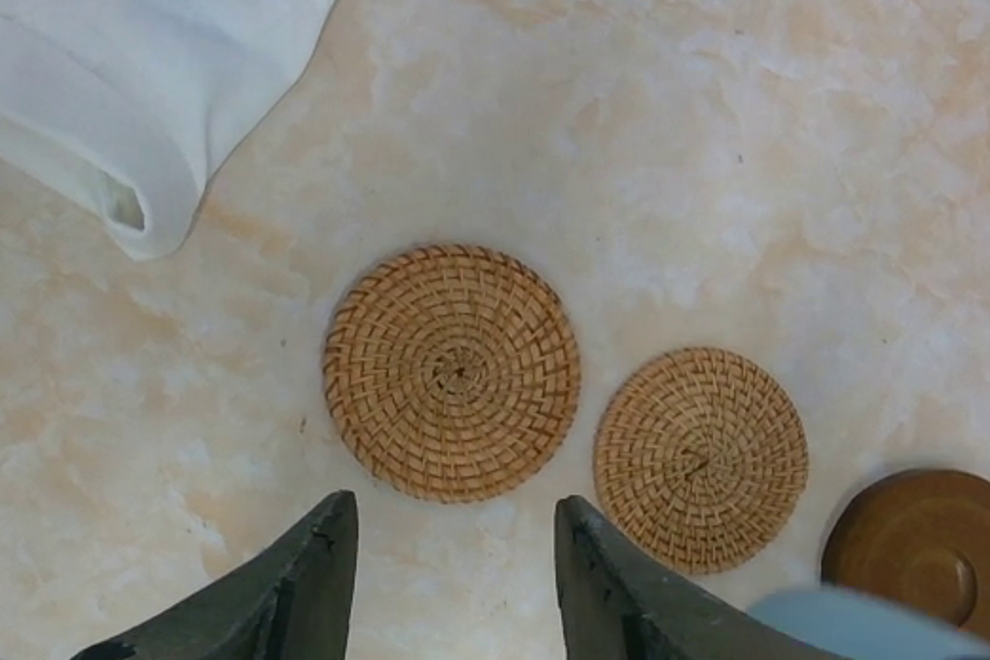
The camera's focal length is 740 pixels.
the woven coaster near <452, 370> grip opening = 0.107 m
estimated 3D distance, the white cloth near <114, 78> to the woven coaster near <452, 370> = 0.169 m
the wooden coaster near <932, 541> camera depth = 0.338 m
